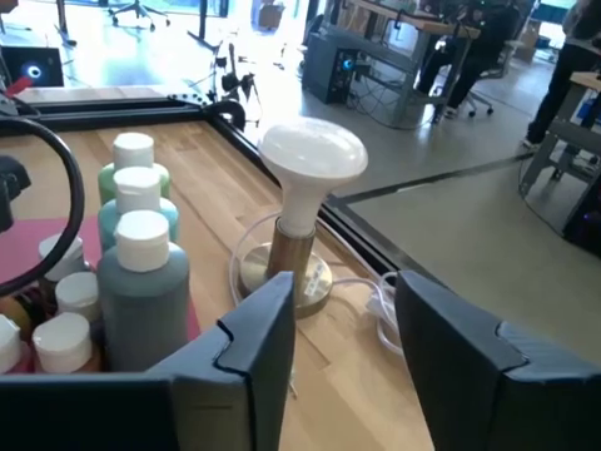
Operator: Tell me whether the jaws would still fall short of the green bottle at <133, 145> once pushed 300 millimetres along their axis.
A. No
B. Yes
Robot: A
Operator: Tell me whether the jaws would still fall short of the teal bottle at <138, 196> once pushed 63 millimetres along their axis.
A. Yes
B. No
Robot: A
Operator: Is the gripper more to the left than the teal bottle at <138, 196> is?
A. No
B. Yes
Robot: A
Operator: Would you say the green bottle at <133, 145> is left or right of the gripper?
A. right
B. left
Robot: B
